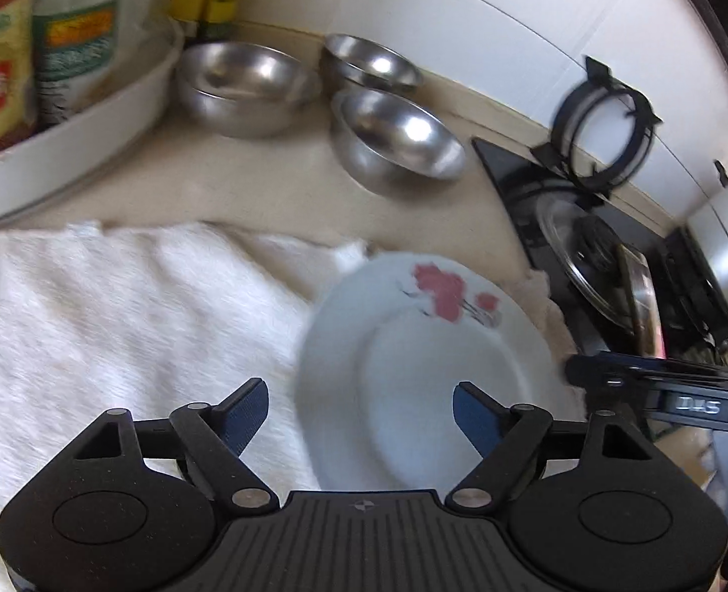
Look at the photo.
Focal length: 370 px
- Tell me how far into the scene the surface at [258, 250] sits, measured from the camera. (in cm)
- 21.3 cm.
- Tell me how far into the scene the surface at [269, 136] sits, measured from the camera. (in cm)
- 28.0 cm.
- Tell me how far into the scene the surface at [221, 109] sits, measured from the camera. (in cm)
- 21.1 cm.
